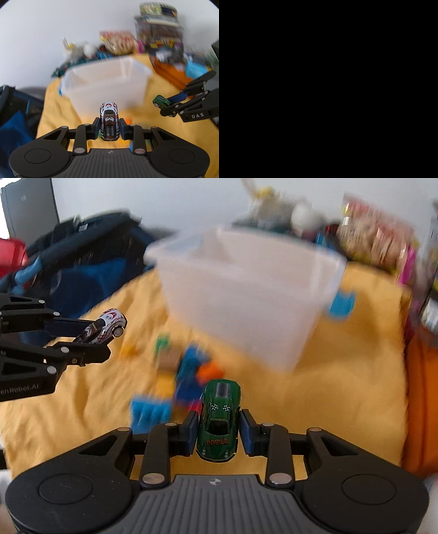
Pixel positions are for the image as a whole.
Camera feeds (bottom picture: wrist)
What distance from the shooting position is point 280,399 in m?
0.272

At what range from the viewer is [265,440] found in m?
0.096

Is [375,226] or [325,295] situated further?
[375,226]

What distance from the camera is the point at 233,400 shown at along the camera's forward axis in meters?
0.146

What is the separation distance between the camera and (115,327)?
17.9cm

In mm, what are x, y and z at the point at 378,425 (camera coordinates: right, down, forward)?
(219, 92, 225)

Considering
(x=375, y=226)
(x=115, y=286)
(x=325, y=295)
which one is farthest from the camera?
(x=115, y=286)

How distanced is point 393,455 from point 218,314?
31.1cm

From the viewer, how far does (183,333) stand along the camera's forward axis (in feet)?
1.186

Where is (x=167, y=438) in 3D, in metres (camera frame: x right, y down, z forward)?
(-0.021, 0.034, 0.083)

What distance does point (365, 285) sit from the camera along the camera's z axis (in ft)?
1.137

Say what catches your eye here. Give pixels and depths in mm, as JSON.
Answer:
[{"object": "green toy car", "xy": [219, 416], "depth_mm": 135}, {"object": "dark blue bag", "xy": [85, 265], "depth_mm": 605}, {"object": "white car", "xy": [106, 326], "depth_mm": 174}, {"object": "yellow cloth", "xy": [336, 387], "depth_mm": 278}, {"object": "bin", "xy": [250, 297], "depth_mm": 242}]

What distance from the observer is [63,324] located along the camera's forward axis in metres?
0.162

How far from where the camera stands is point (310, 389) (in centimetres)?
28.1

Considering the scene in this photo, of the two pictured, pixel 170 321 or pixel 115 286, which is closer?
pixel 170 321

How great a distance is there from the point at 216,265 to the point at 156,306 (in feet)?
0.642

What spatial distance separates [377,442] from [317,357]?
16.3cm

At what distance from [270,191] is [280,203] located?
0.052m
